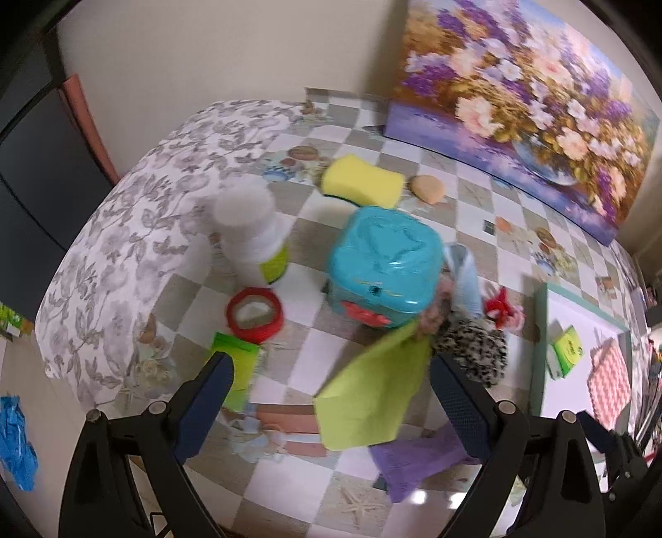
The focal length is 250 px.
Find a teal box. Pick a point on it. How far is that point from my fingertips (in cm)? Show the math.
Where the fingertips would meet: pixel (329, 350), depth ~ 13.1 cm
Teal box: pixel (383, 265), depth ~ 17.5 cm
Ahead = object depth - fingertip depth = 17.5 - 13.1 = 4.4 cm
Right of the fingertips ~ 3.8 cm
Down from the fingertips ~ -4.8 cm
Straight-line distance = sqrt(ahead**2 + right**2 + down**2) = sqrt(4.4**2 + 3.8**2 + (-4.8)**2) = 7.5 cm
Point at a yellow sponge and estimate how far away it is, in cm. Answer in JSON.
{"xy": [364, 186], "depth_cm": 29.2}
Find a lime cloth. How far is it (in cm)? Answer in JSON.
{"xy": [372, 397], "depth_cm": 21.0}
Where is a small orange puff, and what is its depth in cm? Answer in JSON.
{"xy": [428, 188], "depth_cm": 31.7}
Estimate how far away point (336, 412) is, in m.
0.20
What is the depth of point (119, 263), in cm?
27.3
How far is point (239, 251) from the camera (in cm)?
19.7
